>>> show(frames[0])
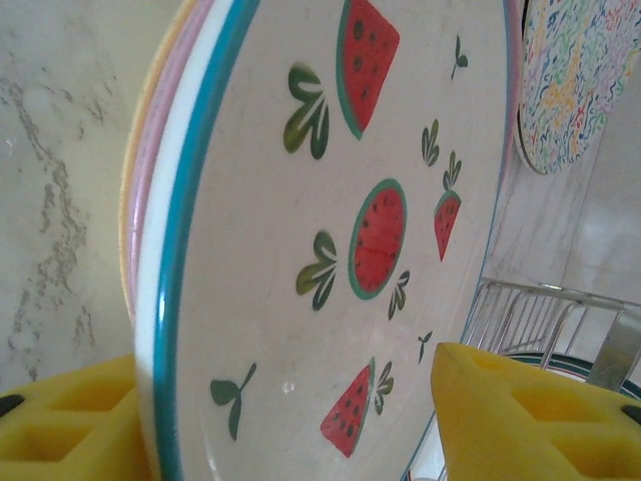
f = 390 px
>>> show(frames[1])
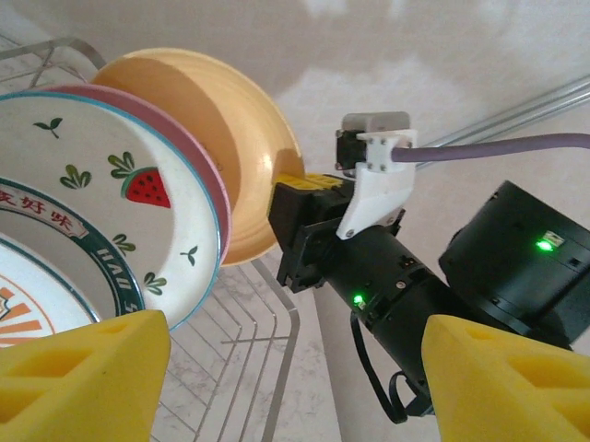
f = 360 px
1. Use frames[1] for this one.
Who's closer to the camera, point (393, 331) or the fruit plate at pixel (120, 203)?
point (393, 331)
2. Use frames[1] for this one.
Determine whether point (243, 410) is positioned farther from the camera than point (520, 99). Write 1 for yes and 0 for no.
0
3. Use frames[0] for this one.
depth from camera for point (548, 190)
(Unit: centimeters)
37.3
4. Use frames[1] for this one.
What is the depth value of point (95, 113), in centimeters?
23.4
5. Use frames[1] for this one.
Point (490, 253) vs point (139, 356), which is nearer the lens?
point (139, 356)
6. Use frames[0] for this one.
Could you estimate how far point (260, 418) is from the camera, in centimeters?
10.4
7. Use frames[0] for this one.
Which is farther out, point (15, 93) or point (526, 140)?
point (526, 140)
